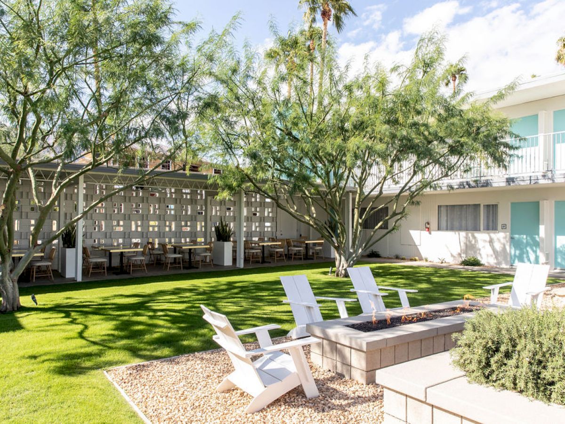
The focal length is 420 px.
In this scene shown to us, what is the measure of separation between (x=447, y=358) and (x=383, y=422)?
0.72 m

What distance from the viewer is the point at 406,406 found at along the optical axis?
2.88 metres

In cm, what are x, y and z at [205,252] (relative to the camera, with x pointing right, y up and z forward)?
(-295, -155, 1596)

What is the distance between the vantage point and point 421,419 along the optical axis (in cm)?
278

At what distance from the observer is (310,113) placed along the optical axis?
10312 mm

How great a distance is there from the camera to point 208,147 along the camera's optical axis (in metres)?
9.67

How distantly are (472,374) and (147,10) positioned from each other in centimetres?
715

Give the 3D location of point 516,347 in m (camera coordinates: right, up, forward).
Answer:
(1.56, -0.91, 2.79)

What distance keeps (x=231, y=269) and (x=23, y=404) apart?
407 inches

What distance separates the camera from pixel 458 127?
388 inches

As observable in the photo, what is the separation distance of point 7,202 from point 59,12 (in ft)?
10.9

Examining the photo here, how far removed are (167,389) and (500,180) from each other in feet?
41.2

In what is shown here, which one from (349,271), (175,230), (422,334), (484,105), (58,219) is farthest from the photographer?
(175,230)

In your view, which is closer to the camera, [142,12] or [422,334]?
[422,334]

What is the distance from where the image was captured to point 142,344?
5.47 meters

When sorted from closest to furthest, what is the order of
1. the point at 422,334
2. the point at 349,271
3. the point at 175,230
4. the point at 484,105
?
the point at 422,334, the point at 349,271, the point at 484,105, the point at 175,230

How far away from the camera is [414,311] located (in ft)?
18.2

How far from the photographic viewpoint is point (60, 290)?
964 cm

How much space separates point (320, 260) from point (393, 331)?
1292cm

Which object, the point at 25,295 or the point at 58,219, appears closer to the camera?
the point at 25,295

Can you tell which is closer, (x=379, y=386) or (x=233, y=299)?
(x=379, y=386)

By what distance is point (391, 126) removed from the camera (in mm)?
9477

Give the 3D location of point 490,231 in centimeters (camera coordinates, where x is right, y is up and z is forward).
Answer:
(755, -69, 1521)
